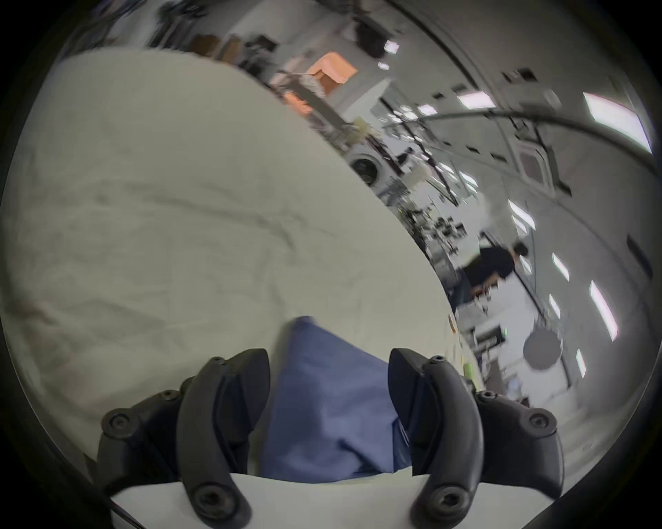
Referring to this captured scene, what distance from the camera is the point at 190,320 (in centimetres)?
11.2

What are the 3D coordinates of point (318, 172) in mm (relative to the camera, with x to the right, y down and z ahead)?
(-36, -246, 482)

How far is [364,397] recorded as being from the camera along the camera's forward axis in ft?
0.613

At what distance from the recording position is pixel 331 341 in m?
0.197

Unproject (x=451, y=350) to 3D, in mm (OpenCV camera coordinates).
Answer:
(466, 333, 626)

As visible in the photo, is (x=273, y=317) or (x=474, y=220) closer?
(x=273, y=317)

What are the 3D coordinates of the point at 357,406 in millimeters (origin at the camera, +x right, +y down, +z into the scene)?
(28, 153, 174)

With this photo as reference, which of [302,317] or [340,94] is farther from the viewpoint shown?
[340,94]

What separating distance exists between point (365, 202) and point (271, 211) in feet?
1.731

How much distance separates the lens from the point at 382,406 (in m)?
0.197

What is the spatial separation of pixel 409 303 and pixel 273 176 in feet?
1.430

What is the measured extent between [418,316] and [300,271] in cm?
40.2

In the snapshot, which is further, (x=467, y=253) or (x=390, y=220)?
(x=467, y=253)

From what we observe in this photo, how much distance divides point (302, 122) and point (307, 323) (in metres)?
0.967

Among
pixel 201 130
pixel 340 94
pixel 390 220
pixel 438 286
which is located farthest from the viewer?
pixel 340 94

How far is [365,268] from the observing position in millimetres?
380

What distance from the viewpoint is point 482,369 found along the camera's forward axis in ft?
7.580

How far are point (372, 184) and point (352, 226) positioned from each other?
1908 mm

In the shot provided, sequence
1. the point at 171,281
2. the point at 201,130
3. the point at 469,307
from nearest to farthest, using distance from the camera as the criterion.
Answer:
1. the point at 171,281
2. the point at 201,130
3. the point at 469,307

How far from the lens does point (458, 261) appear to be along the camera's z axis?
5227 mm

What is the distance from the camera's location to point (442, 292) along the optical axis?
1190 millimetres

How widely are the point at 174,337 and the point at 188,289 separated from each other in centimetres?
3.9

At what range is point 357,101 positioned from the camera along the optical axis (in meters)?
4.916
